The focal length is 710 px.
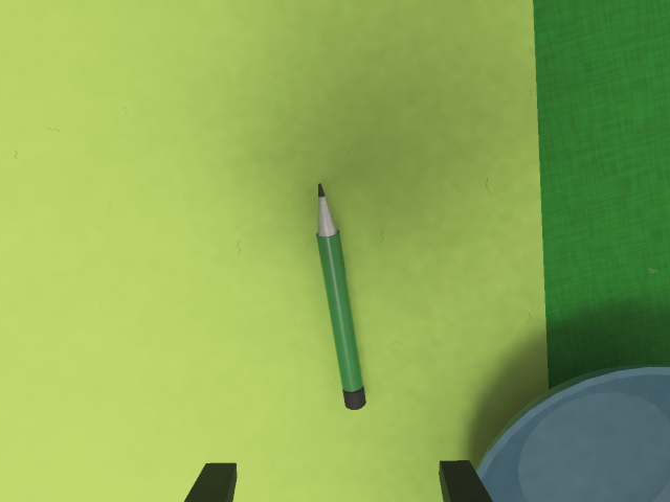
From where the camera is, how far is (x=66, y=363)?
0.895 feet

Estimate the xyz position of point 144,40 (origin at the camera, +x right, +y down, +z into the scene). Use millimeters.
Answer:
(-62, -69, 232)

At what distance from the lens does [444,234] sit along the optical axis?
0.848 ft

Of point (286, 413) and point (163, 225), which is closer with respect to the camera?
point (163, 225)

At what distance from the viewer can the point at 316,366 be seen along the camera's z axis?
0.276 meters

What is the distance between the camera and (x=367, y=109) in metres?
0.242

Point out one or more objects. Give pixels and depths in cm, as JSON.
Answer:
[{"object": "pen", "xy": [339, 305], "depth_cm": 25.8}, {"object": "bowl", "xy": [642, 442], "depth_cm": 28.9}]

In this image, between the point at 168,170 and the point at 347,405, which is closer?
the point at 168,170

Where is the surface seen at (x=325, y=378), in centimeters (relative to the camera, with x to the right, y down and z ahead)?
(-0.4, 5.0, 27.8)

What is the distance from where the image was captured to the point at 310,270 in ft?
0.860

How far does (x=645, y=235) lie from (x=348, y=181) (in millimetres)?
114

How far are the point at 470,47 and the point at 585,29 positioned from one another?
3.9 centimetres

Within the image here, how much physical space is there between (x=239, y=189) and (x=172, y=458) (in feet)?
0.385

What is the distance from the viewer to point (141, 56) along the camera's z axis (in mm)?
234

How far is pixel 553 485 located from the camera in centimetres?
29.5

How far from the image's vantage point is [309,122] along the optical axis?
9.57 inches
